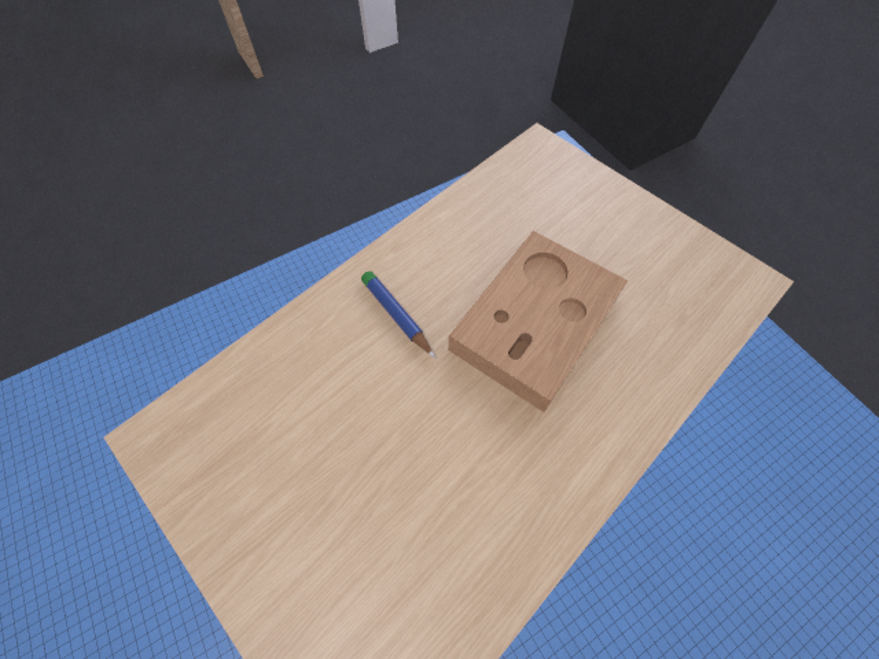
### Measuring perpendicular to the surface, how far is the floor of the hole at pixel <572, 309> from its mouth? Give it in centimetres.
0.7

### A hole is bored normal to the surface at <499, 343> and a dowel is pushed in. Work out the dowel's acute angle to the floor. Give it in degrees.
90

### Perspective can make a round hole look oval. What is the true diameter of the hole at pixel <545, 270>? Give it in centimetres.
4.6

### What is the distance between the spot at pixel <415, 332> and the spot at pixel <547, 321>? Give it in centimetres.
13.1

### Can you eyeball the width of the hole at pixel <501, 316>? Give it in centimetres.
1.5

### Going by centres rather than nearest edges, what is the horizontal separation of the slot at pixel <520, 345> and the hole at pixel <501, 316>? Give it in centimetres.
3.6

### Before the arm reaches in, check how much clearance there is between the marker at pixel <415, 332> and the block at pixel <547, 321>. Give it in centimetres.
1.6

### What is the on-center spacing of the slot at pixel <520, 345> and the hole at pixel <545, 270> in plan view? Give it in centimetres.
9.4

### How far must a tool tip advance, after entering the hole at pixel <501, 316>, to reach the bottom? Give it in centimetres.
0.9

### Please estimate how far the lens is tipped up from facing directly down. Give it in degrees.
28

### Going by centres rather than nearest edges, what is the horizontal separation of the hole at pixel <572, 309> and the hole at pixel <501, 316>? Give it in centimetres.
7.1

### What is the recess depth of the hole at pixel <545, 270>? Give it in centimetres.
0.8

